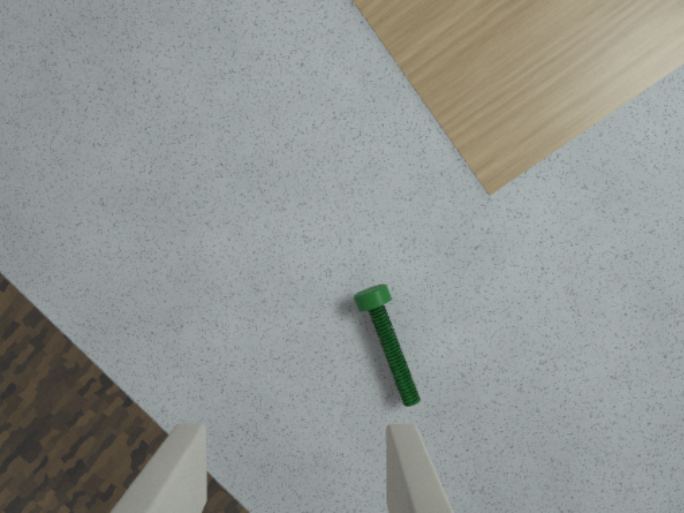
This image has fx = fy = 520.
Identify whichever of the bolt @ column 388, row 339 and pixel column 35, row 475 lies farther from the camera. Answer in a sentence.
Of the pair the bolt @ column 388, row 339 and pixel column 35, row 475, the one farther out is pixel column 35, row 475.

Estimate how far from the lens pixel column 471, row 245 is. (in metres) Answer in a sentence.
Measured from the camera, pixel column 471, row 245 is 0.337 metres away.

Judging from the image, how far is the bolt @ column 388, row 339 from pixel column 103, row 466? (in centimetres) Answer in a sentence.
Measured in 3D, the distance from the bolt @ column 388, row 339 to pixel column 103, row 466 is 104.4 centimetres.

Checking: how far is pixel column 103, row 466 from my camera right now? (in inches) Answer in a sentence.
The z-distance from the camera to pixel column 103, row 466 is 43.8 inches.

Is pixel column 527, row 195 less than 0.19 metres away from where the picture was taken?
No

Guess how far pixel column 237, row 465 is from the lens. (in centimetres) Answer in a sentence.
Pixel column 237, row 465 lies at roughly 34.9 centimetres from the camera.

